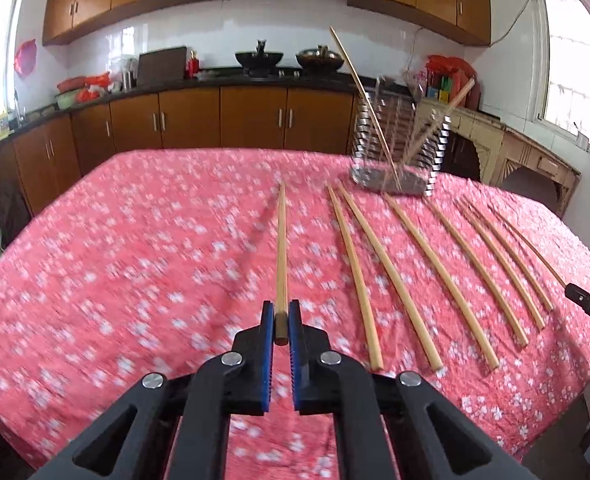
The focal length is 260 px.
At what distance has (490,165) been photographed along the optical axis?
0.729 meters

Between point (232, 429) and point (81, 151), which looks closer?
point (232, 429)

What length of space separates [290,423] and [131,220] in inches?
9.76

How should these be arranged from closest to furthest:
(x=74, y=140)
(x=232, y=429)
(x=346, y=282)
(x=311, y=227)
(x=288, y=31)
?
1. (x=232, y=429)
2. (x=346, y=282)
3. (x=311, y=227)
4. (x=74, y=140)
5. (x=288, y=31)

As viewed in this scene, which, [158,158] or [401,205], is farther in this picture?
[158,158]

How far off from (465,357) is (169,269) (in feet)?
0.779

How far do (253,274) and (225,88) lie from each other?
4.454 ft

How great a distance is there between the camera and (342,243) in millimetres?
239

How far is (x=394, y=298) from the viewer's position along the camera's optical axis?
0.187m

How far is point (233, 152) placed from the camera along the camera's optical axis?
1.433 feet

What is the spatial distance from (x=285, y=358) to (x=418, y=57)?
232.8 centimetres

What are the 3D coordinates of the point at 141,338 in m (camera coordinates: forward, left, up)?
(0.133, 0.097, -0.063)

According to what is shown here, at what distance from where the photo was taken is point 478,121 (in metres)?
0.749

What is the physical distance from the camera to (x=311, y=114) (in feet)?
4.327

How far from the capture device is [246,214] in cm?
26.6

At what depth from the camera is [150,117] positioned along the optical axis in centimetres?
122.4

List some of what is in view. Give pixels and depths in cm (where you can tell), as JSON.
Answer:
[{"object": "red floral tablecloth", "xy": [137, 265], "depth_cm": 18.5}, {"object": "long bamboo chopstick", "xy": [281, 244]}, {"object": "dark counter", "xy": [227, 81], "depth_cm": 117.7}, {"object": "wire utensil holder", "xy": [396, 148]}]

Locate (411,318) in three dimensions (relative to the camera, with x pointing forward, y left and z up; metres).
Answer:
(0.168, -0.086, -0.057)
